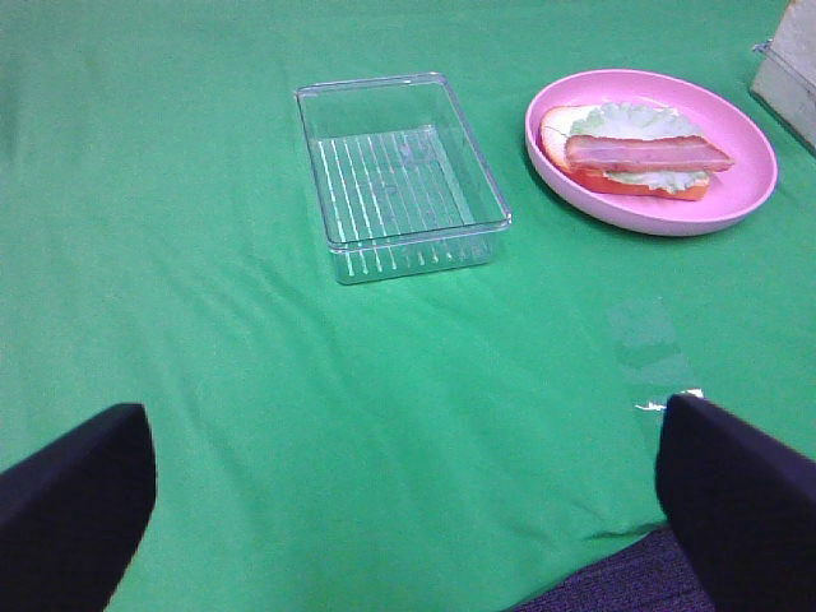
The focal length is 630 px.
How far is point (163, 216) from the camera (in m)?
0.503
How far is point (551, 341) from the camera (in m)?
0.442
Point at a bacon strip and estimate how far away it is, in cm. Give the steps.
Position in the image: (684, 153)
Opposite edges: (565, 153), (726, 153)
Size in pixels = 726 - 565 = 161 px
Actual size: about 13.7 cm
Distance from the camera = focal length * actual size / size in pixels = 630 * 13.7 / 161 = 53.6 cm
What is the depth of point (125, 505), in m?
0.108
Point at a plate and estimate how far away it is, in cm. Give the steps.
Position in the image: (737, 191)
Opposite edges: (525, 122), (774, 184)
Size in pixels = sqrt((774 - 525)^2 + (184 - 122)^2) = 257 px
Actual size: about 20.7 cm
Distance from the camera = focal length * actual size / size in pixels = 630 * 20.7 / 257 = 50.7 cm
